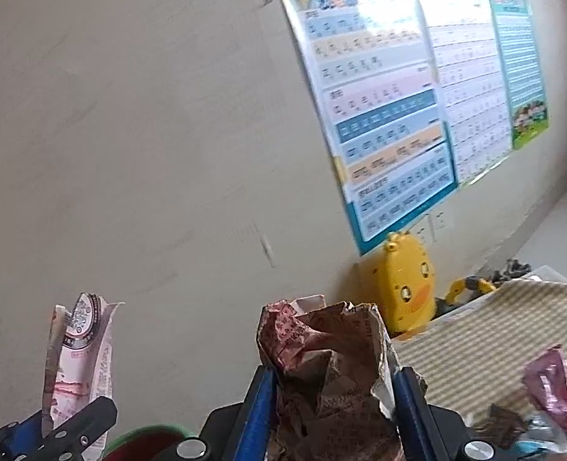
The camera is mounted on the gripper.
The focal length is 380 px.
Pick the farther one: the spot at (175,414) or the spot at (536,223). The spot at (536,223) is farther.
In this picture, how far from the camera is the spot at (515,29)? Close to 1.049 metres.
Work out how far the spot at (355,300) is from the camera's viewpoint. About 0.825 metres.
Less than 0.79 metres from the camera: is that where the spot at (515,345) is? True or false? true
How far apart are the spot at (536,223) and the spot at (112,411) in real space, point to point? 1.613 metres or so.
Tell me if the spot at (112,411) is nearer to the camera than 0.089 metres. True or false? false
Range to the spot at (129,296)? Roughly 0.557 metres.
